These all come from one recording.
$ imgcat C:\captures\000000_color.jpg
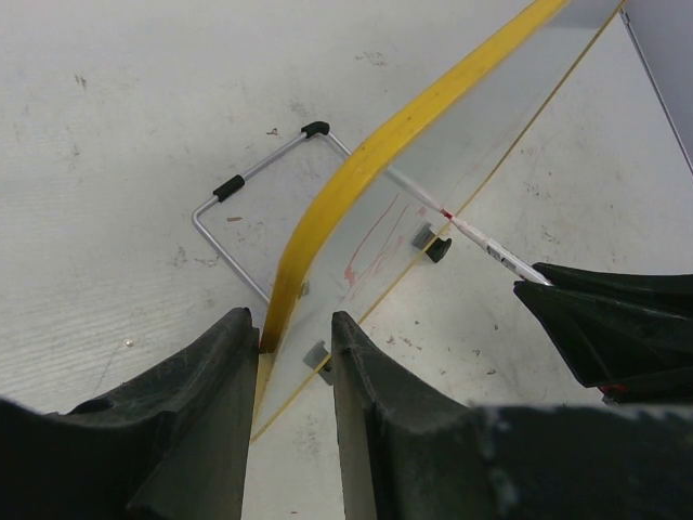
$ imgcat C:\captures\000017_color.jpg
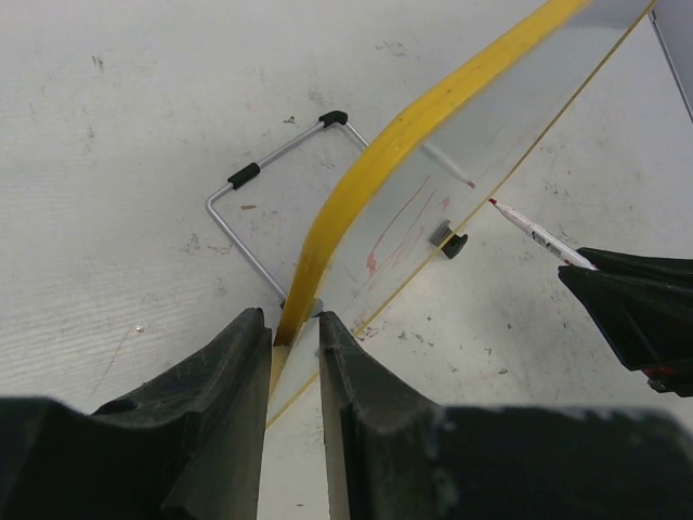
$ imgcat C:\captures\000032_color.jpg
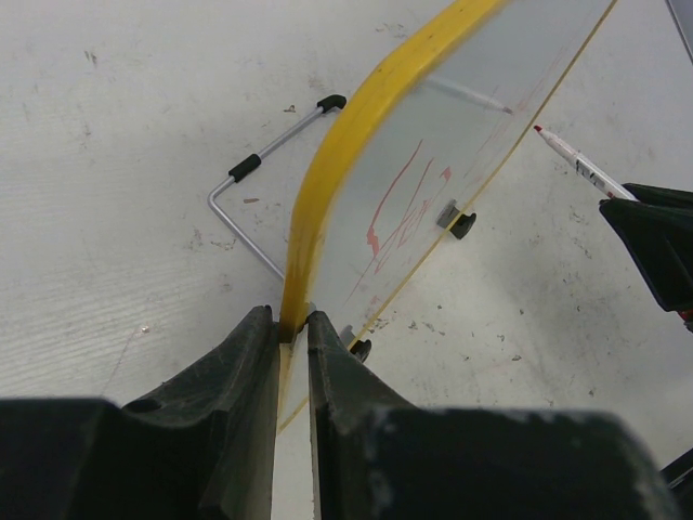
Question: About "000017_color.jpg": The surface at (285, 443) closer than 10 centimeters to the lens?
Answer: No.

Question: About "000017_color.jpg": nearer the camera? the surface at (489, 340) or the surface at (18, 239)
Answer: surface at (18, 239)

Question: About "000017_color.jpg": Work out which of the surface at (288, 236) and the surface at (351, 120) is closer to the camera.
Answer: surface at (288, 236)

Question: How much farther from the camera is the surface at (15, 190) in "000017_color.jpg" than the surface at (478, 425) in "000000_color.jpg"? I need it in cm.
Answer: 25.8

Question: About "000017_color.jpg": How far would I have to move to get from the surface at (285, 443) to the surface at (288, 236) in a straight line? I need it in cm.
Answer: 15.7

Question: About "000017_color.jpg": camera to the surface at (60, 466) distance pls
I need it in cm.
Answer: 3.3

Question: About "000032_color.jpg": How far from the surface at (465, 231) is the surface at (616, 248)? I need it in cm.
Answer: 22.0

